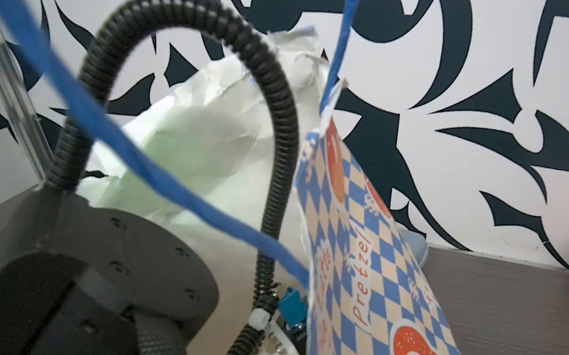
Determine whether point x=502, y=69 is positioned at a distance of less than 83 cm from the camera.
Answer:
yes
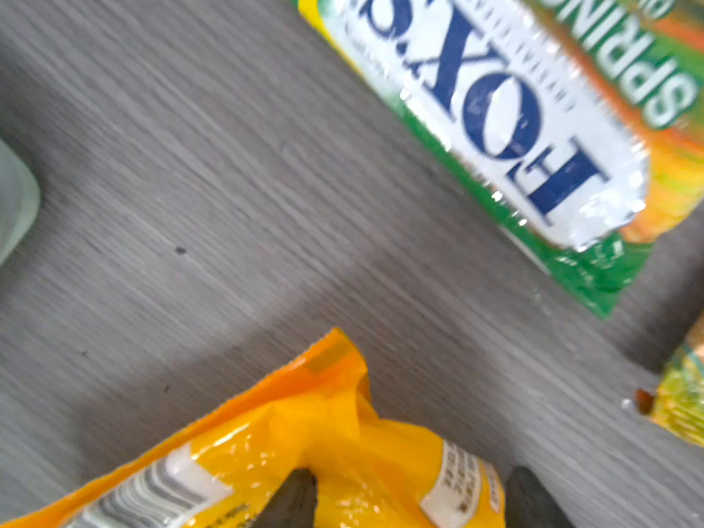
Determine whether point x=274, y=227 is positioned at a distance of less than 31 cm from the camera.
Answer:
yes
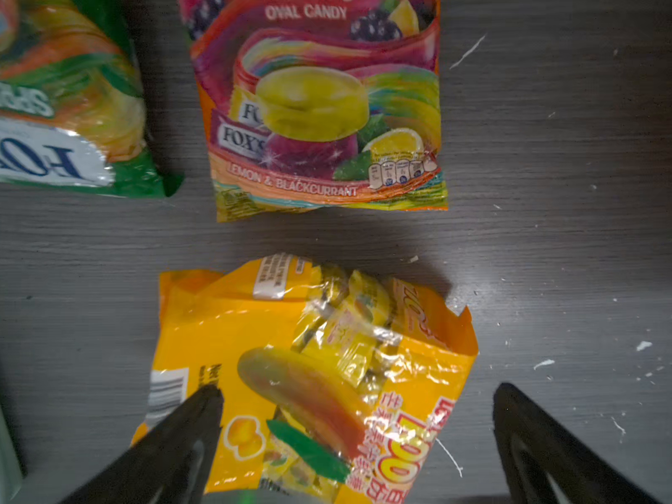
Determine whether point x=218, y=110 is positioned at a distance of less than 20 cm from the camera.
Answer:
yes
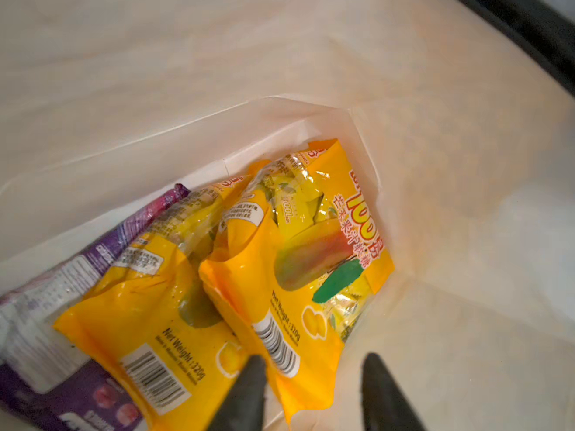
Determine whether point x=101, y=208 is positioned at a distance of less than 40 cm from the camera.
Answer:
yes
